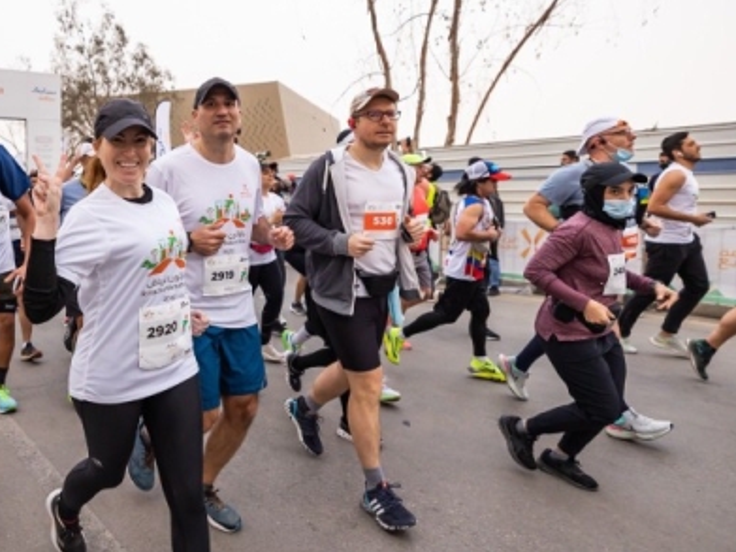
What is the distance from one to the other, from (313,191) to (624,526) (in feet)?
7.32

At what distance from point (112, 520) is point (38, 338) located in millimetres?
4323

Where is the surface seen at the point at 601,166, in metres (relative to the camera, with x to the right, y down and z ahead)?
(1.20, -0.56, 3.42)

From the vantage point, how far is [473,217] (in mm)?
5213

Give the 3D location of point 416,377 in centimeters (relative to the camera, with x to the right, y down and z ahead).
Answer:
(42, 90, 556)

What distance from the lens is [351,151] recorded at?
3194 mm

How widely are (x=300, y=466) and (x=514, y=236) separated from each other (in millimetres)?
8677

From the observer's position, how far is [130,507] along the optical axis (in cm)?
295

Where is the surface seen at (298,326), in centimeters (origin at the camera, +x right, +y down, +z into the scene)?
(-87, 63, 757)

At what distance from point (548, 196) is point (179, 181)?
2576 millimetres

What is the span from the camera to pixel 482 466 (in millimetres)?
3748

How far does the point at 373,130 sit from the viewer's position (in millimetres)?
3064

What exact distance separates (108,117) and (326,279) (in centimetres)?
136

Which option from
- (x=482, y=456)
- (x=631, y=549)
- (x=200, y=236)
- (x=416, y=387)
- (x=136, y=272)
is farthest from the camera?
(x=416, y=387)

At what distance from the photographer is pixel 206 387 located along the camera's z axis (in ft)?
8.60

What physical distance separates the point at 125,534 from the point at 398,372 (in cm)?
331

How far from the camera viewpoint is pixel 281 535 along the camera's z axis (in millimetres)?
2808

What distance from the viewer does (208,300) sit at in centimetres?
269

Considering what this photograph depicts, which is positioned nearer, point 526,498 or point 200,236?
point 200,236

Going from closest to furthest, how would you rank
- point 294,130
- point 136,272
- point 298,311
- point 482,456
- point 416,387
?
1. point 136,272
2. point 482,456
3. point 416,387
4. point 298,311
5. point 294,130

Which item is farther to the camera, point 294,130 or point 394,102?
point 294,130

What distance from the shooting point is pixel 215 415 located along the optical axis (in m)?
2.80

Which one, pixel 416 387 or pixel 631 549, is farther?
pixel 416 387
